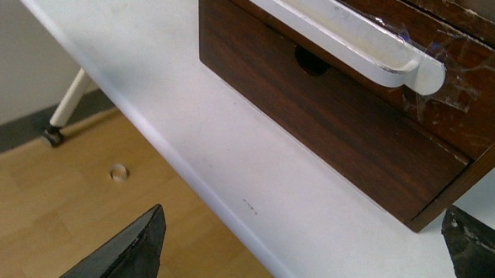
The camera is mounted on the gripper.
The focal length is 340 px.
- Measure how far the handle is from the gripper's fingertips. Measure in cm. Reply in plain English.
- The Euclidean distance from the gripper fingertips to the handle is 21.1 centimeters.
